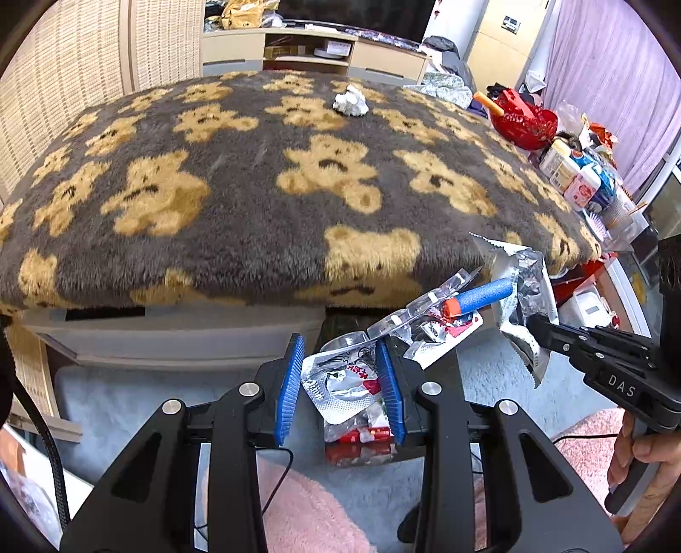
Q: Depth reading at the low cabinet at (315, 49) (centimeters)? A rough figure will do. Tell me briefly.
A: The low cabinet at (315, 49) lies at roughly 118 centimetres from the camera.
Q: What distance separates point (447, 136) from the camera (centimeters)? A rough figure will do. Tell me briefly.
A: Measured from the camera, point (447, 136) is 38 centimetres away.
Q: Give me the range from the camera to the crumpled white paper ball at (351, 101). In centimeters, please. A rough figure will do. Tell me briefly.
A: The crumpled white paper ball at (351, 101) is at a depth of 32 centimetres.
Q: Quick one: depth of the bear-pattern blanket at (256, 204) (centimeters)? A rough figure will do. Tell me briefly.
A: In this image, the depth of the bear-pattern blanket at (256, 204) is roughly 20 centimetres.
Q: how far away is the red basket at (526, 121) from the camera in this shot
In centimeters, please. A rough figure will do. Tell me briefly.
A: The range from the camera to the red basket at (526, 121) is 45 centimetres.
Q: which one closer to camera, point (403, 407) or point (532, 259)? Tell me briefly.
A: Checking point (403, 407) against point (532, 259), the one with less depth is point (403, 407).
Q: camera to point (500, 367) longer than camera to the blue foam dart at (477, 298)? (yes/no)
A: yes
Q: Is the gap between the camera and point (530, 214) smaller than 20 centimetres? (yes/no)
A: no
